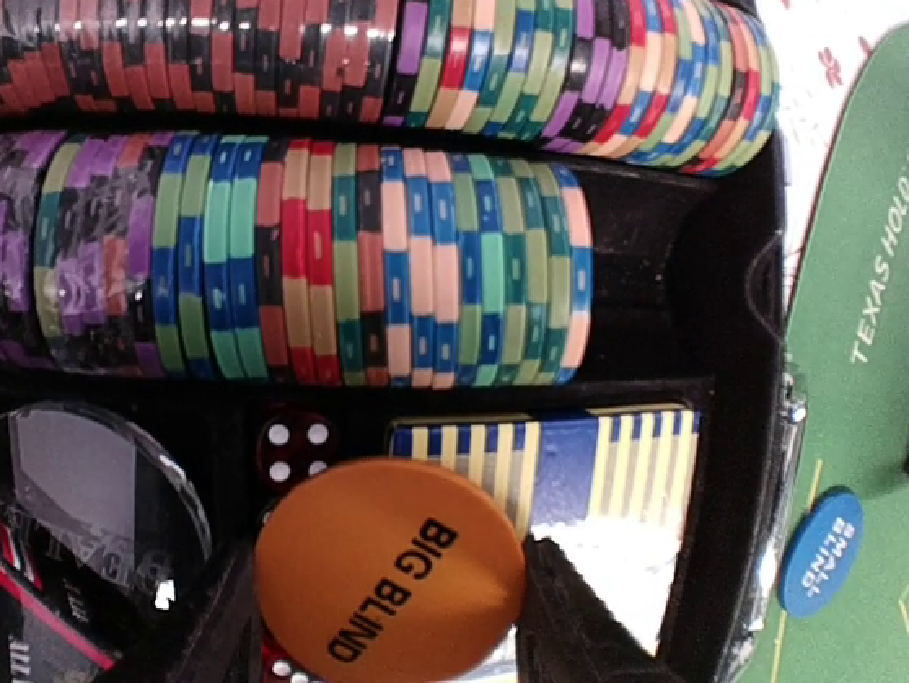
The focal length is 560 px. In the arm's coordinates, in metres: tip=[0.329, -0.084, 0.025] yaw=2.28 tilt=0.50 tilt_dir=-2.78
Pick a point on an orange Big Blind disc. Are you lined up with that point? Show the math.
Orange Big Blind disc: at (391, 561)
Spot straight below the gripper: (388, 565)
Offset right in the picture ≈ -0.001 m
Offset up in the picture ≈ 0.005 m
Picture right, in the arm's axes = (cos(yaw), sin(yaw)) = (cos(2.28), sin(2.28)) = (-0.651, 0.759)
Picture up, in the arm's axes = (-sin(yaw), cos(yaw)) = (-0.759, -0.651)
Move = offset right × picture right + offset up × picture up = -0.001 × (-0.651, 0.759) + 0.005 × (-0.759, -0.651) = (-0.003, -0.004) m
Goal = tip + move = (0.329, -0.084) + (-0.003, -0.004) = (0.326, -0.088) m
Length of the move = √((-0.003)² + (-0.004)²) = 0.005 m
Lined up (within 0.02 m)? 0.005 < 0.02, so yes
